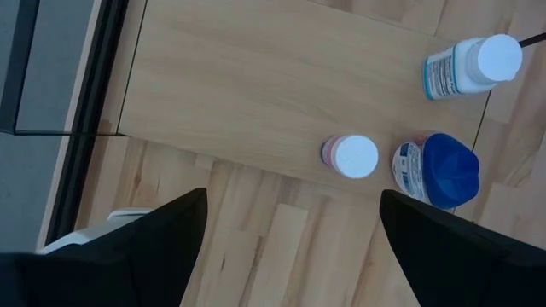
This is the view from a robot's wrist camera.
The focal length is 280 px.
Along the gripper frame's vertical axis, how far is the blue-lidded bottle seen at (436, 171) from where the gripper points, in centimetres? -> 3.8 centimetres down
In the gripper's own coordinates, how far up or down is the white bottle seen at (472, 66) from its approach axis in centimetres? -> 4.7 centimetres up
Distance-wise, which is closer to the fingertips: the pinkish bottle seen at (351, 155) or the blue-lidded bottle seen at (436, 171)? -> The pinkish bottle
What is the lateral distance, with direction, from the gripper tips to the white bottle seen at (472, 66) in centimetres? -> 16.2 centimetres to the right
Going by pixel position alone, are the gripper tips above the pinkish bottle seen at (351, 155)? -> No
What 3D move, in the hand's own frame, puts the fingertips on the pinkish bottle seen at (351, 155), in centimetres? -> 5.6 centimetres to the right; 2.6 centimetres down; 12.9 centimetres forward
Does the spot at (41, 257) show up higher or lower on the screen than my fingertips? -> Lower
